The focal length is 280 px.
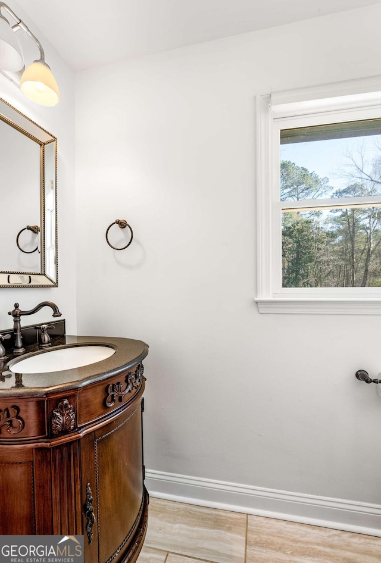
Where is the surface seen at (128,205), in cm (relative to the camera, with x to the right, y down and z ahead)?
(-36, -44, 163)

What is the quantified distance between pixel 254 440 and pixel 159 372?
617mm

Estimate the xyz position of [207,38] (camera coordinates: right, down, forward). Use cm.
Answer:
(9, -129, 148)

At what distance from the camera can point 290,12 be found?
4.41ft

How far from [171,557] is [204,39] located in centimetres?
252

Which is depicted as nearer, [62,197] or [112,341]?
[112,341]

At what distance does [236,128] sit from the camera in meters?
1.47

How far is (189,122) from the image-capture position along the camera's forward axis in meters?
1.53

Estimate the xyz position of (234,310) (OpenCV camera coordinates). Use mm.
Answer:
(233, 154, 1491)

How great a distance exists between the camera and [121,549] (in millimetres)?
1042

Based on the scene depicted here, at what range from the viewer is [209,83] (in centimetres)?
150

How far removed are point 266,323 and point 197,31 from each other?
155cm

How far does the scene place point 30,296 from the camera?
4.54ft

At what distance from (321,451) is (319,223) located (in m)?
1.17

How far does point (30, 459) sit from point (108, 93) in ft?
5.98

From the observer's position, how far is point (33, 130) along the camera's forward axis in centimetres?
137

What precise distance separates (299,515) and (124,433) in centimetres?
107

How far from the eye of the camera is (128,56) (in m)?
1.60

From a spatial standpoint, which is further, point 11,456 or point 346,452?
point 346,452

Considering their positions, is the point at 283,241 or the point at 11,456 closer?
the point at 11,456

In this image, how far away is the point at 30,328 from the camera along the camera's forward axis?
1.34 metres
